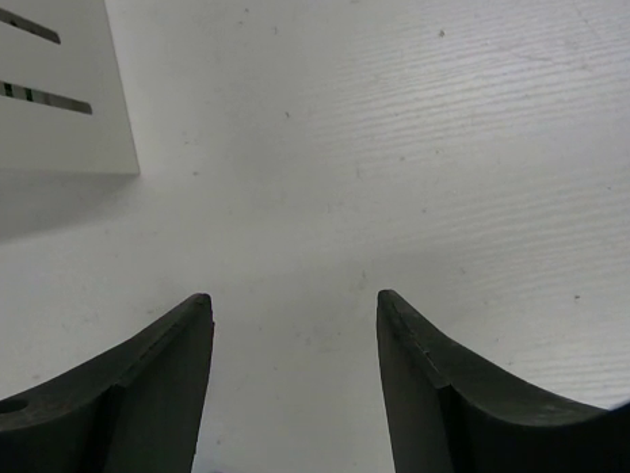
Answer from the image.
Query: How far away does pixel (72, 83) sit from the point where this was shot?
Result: 0.251 m
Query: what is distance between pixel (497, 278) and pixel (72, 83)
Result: 0.230 m
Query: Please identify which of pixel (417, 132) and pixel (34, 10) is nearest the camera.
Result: Pixel (34, 10)
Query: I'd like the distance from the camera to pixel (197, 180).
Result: 0.296 m
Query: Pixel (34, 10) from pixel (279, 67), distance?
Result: 0.116 m
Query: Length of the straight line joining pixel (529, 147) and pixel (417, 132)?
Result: 0.055 m
